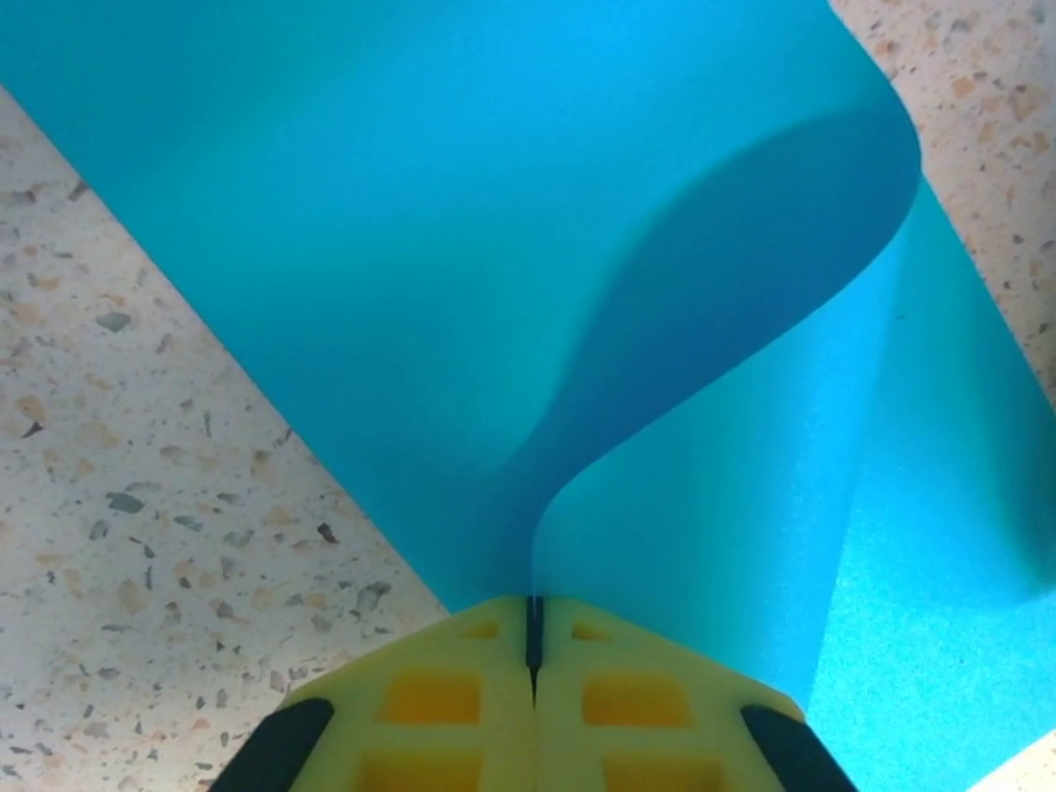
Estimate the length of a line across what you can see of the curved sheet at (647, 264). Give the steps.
Physical span ≈ 9.7 cm
Endpoints: (361, 505), (878, 71)
Span in the image = √((878 − 361)² + (505 − 71)²) = 675 px
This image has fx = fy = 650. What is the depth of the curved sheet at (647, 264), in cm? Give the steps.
Depth = focal length × physical span ÷ span in the image = 650 × 9.7 ÷ 675 = 9.3 cm
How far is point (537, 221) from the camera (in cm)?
9.1
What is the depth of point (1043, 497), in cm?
10.4
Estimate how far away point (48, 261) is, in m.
0.087
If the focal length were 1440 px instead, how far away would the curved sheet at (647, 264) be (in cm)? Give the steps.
Depth = focal length × physical span ÷ span in the image = 1440 × 9.7 ÷ 675 = 20.7 cm
